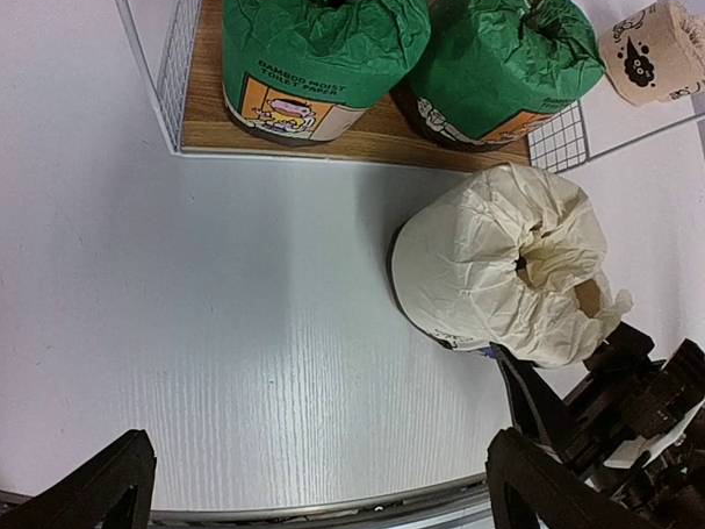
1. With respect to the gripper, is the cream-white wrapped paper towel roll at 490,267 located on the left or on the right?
In this image, the cream-white wrapped paper towel roll at 490,267 sits on the gripper's right.
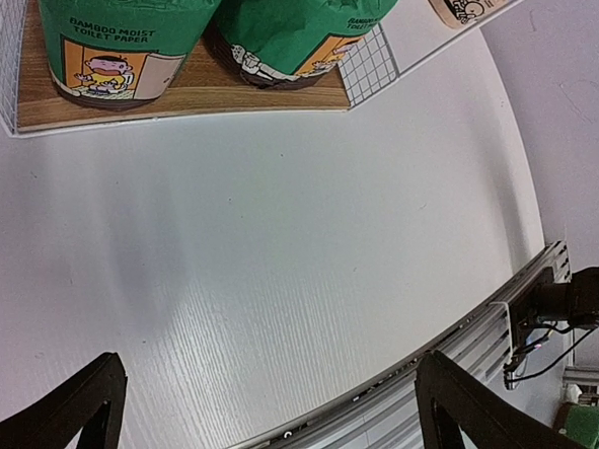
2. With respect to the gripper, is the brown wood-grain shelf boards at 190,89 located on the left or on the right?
In this image, the brown wood-grain shelf boards at 190,89 sits on the gripper's left.
